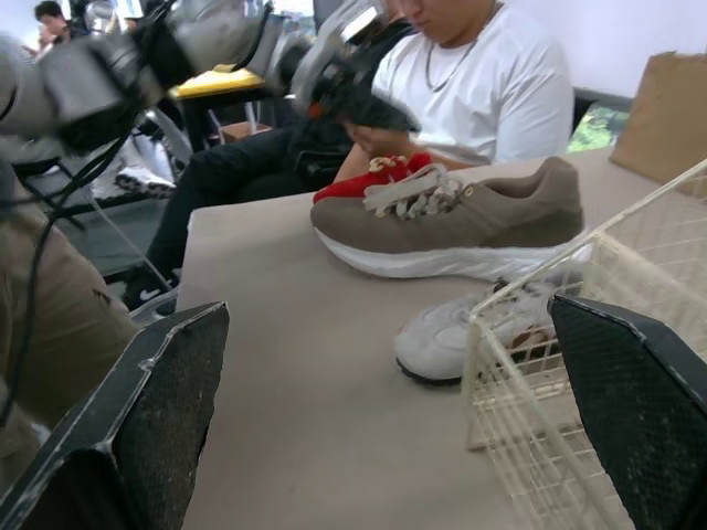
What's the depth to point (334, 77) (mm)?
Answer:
Approximately 415 millimeters.
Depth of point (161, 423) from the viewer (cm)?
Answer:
Approximately 6.7 centimeters.
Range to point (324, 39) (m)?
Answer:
Approximately 0.414 meters.
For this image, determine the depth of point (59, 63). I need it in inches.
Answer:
Approximately 13.2 inches.
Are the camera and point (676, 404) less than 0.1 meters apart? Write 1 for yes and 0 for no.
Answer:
1
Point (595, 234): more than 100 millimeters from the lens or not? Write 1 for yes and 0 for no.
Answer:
1
